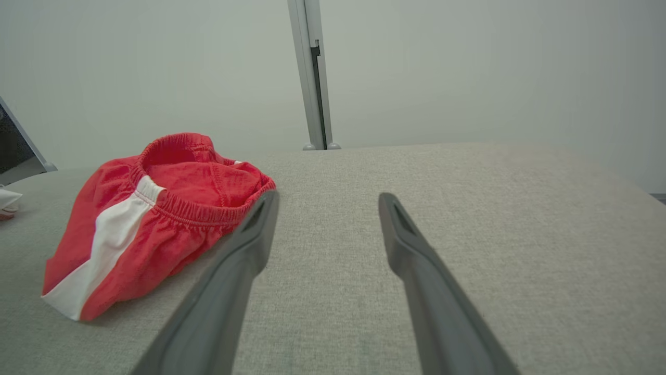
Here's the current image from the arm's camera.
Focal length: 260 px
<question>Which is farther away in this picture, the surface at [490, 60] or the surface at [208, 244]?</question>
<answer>the surface at [490, 60]</answer>
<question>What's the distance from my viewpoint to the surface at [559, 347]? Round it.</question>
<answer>0.15 m</answer>
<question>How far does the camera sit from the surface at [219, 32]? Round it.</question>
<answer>0.58 m</answer>
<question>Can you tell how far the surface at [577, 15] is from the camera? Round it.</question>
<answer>0.48 m</answer>
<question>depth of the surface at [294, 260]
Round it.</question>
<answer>0.22 m</answer>
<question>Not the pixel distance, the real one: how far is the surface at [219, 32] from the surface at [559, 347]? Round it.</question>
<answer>0.74 m</answer>
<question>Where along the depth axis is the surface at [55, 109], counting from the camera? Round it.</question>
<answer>0.73 m</answer>
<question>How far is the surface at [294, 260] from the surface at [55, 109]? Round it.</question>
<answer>1.00 m</answer>
